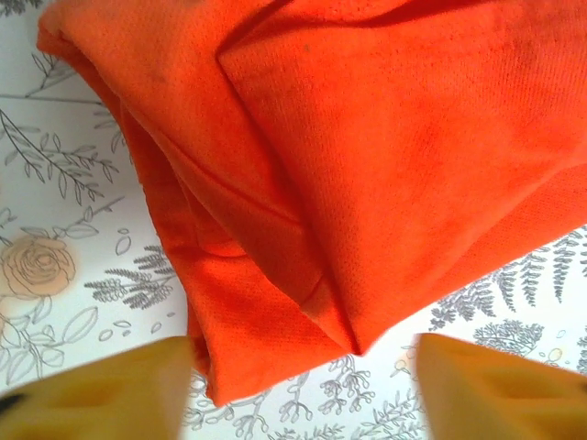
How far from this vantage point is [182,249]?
5.47 inches

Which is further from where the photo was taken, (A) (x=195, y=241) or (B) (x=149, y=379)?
(A) (x=195, y=241)

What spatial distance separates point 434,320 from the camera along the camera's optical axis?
0.190 metres

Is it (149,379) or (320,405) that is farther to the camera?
(320,405)

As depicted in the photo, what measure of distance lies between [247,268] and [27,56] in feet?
0.369

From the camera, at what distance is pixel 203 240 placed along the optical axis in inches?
5.30

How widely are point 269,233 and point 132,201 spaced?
0.244 feet

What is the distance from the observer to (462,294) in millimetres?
190

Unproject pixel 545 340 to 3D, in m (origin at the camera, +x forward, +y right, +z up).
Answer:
(0.209, 0.147, -0.071)

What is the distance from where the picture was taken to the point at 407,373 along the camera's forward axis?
0.194 metres

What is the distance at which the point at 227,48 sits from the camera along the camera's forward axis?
3.77 inches

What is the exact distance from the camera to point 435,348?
0.261ft

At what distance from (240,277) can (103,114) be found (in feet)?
0.274

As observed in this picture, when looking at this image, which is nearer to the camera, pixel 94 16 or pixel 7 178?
pixel 94 16

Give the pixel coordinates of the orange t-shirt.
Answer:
(385,156)

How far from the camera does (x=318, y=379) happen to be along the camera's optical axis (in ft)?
0.602

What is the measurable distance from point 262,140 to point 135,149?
5.8 cm

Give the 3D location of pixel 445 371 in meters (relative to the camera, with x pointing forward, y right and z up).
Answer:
(0.074, 0.031, -0.031)
